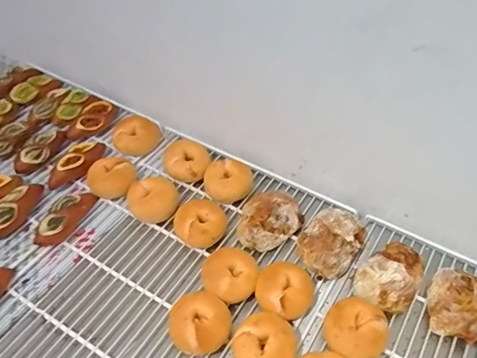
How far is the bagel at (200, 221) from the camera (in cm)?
82.7
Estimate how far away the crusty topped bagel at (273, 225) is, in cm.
83.7
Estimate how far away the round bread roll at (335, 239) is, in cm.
80.8
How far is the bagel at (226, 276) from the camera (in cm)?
75.5
